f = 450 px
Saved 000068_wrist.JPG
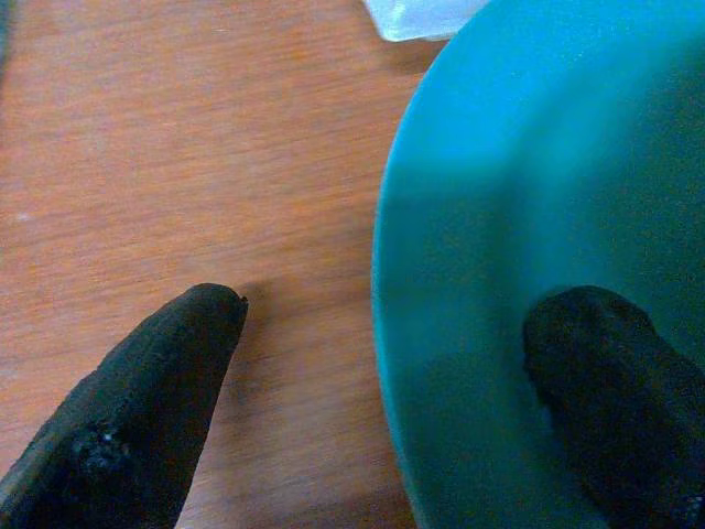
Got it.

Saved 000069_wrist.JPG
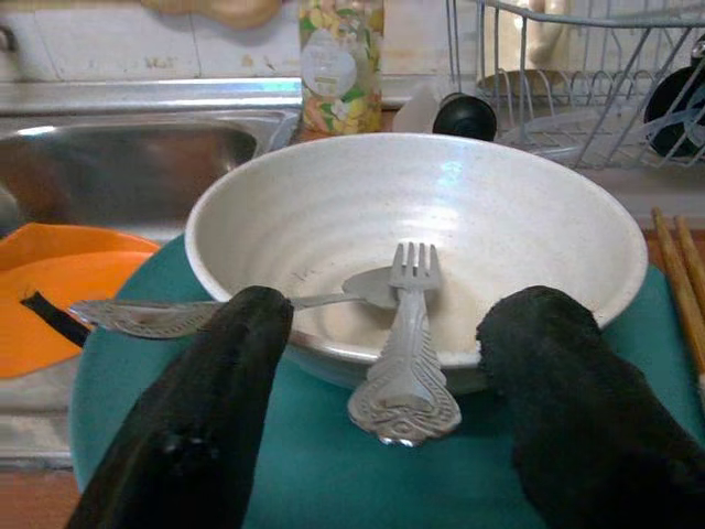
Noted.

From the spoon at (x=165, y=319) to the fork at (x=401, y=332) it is 2.5 inches.
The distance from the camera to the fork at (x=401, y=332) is 4.8 inches.
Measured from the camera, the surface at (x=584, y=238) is 6.8 inches away.
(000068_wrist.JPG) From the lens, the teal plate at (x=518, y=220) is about 4.1 inches away.
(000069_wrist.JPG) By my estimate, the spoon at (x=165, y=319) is 4.5 inches from the camera.
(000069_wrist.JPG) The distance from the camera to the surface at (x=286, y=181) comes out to 8.6 inches.
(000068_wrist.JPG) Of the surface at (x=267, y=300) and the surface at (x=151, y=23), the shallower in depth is the surface at (x=267, y=300).
